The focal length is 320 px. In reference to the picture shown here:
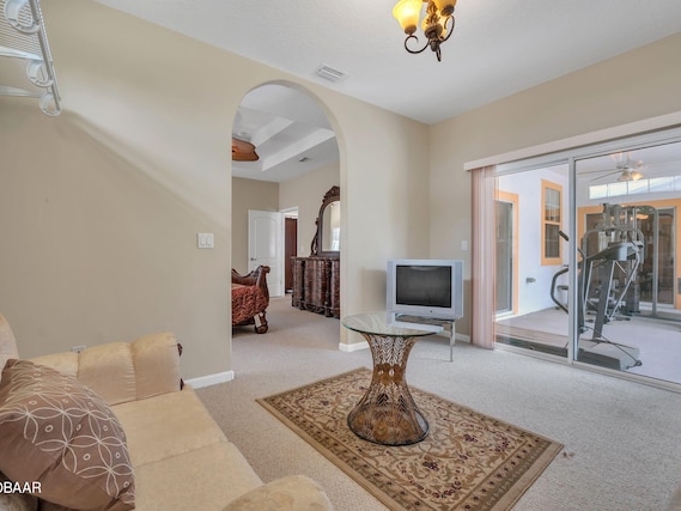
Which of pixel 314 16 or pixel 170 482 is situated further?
pixel 314 16

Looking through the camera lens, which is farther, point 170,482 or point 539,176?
point 539,176

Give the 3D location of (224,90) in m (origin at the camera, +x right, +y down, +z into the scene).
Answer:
(-0.98, -1.39, 2.70)

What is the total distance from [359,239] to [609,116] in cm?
249

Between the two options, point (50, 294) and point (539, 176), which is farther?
point (539, 176)

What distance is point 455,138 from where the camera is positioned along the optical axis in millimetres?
4128

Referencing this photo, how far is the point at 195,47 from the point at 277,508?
3.07m

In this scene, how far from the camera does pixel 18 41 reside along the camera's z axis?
169cm

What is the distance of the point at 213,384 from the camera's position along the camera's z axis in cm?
264

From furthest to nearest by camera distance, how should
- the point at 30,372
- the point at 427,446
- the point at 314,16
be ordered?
the point at 314,16 > the point at 427,446 > the point at 30,372

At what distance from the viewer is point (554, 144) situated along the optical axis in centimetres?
322

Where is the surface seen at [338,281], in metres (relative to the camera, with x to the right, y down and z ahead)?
(-0.05, 0.44, 5.42)

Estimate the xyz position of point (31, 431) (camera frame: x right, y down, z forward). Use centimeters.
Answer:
(-67, 38, 67)

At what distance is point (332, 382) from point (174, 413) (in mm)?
1574

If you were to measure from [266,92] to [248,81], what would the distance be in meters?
0.76

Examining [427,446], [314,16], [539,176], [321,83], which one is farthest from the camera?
[539,176]

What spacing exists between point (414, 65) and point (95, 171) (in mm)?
2763

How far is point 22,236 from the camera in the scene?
1949 mm

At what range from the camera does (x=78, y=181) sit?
2113 millimetres

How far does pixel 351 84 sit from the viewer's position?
3.32 metres

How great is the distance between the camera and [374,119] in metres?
3.81

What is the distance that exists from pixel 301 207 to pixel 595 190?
5.18 metres

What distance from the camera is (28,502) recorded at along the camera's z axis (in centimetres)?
69
